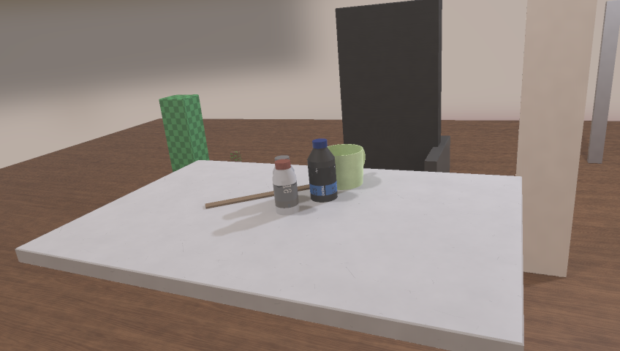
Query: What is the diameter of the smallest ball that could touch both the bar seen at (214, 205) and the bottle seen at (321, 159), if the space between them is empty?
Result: 3.3 centimeters
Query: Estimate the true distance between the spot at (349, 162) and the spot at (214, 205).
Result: 29.7 centimeters
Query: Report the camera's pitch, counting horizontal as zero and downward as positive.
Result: 19°
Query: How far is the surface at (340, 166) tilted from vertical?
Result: 2°
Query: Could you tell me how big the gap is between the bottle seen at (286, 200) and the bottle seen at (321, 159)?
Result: 4.1 centimeters
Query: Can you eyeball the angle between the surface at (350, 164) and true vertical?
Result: 2°
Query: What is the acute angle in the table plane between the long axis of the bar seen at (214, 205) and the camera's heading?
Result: 74°
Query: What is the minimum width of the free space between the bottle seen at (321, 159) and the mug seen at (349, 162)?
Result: 1.5 centimeters
